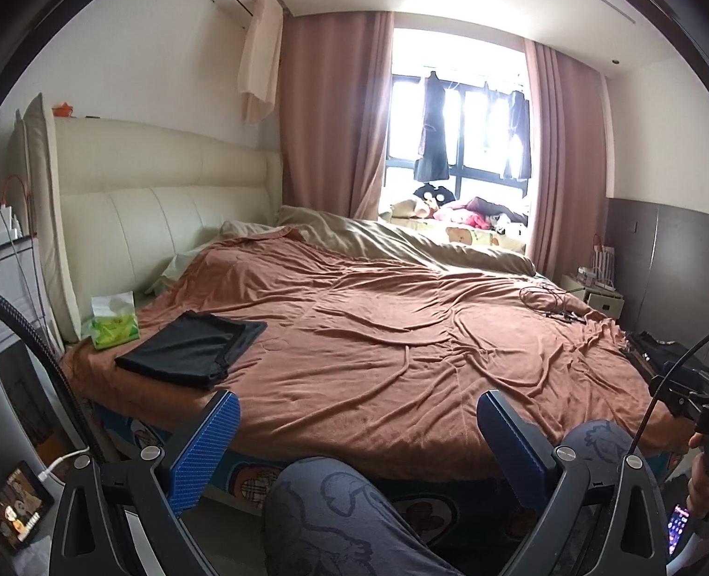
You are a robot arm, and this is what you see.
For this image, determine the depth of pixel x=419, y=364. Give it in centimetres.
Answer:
Close to 54.4cm.
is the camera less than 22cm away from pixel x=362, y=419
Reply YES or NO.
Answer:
NO
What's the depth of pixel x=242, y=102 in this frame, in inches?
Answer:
I'd say 51.5in.
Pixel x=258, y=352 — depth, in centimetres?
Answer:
Its depth is about 54.2cm.
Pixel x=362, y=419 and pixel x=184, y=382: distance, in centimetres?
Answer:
It comes to 30.8cm.
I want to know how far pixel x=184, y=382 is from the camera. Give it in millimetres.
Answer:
404mm.
